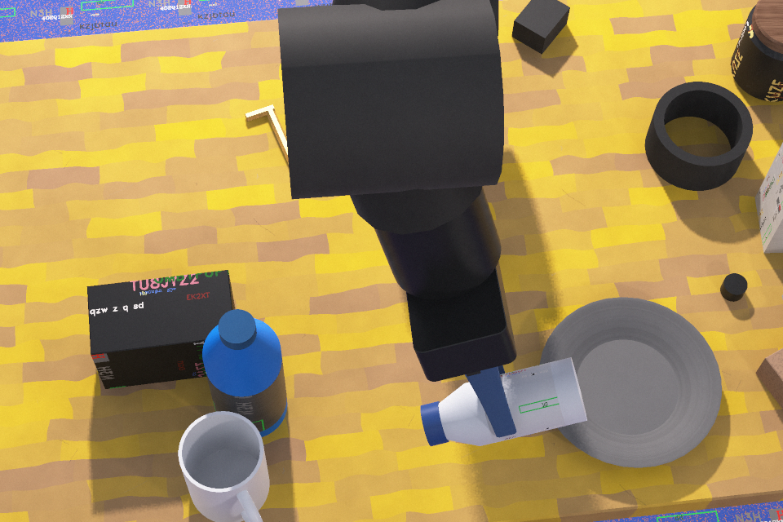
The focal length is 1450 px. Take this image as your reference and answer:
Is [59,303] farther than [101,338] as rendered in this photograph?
Yes

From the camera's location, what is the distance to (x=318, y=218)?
1.40 meters

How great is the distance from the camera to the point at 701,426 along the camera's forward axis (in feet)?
4.23

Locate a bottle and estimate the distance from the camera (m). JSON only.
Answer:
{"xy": [526, 400], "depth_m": 1.000}

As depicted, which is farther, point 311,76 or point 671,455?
point 671,455

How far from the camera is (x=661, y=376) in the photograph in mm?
1325

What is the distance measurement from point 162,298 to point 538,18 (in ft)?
1.62

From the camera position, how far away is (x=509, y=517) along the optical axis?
1.27 meters

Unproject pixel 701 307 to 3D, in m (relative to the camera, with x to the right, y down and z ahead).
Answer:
(0.292, 0.043, 1.362)

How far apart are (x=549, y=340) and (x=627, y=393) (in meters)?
0.09

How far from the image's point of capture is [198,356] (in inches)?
50.20

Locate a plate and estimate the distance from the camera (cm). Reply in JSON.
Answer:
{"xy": [638, 381], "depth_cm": 132.2}

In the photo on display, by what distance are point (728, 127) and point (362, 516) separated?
1.754 ft

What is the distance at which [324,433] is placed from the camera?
1298 mm

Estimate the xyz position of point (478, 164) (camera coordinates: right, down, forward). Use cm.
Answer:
(4.7, -5.2, 78.4)

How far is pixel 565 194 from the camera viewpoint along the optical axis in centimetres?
141.3

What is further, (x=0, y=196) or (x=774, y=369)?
(x=0, y=196)

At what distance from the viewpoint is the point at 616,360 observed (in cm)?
133.1

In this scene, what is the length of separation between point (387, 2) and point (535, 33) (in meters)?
0.70
